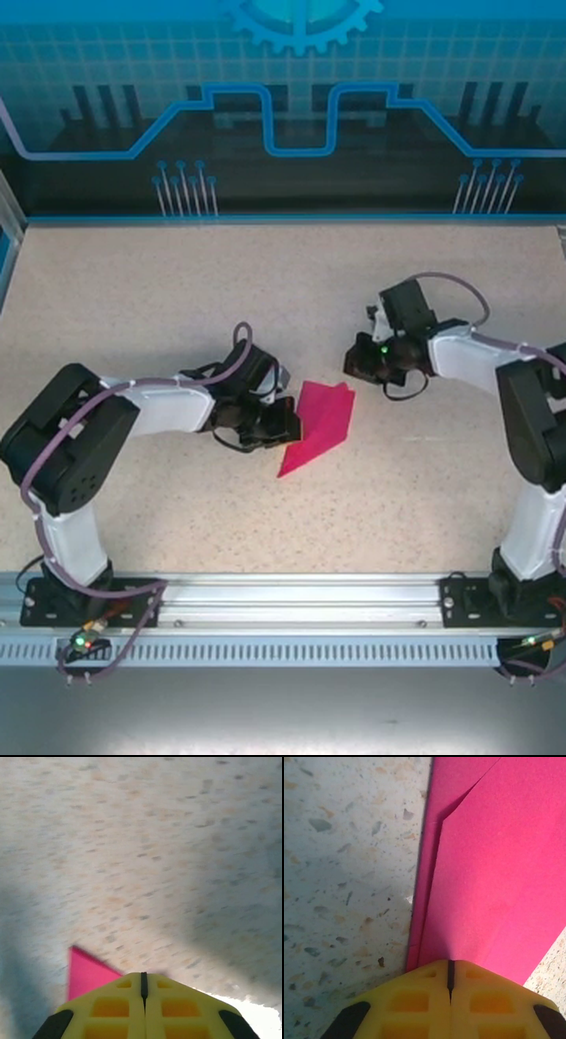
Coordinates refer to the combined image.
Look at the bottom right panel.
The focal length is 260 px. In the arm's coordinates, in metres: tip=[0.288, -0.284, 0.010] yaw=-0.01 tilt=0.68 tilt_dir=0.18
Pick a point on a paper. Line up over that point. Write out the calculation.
Paper: at (513, 852)
Where the gripper would land: (447, 970)
Offset right in the image ≈ 0.029 m
Offset up in the image ≈ 0.040 m
Image right, in the arm's axes = (cos(yaw), sin(yaw)) = (cos(-0.01), sin(-0.01)) = (1.000, -0.010)
Image up, in the arm's axes = (-sin(yaw), cos(yaw)) = (0.010, 1.000)
Move = offset right × image right + offset up × image up = 0.029 × (1.000, -0.010) + 0.040 × (0.010, 1.000) = (0.029, 0.040) m
Target = tip + move = (0.288, -0.284) + (0.029, 0.040) = (0.317, -0.244) m
Length of the move = √(0.029² + 0.040²) = 0.049 m
Lined up before the move (within 0.02 m)? 0.049 ≥ 0.02, so no
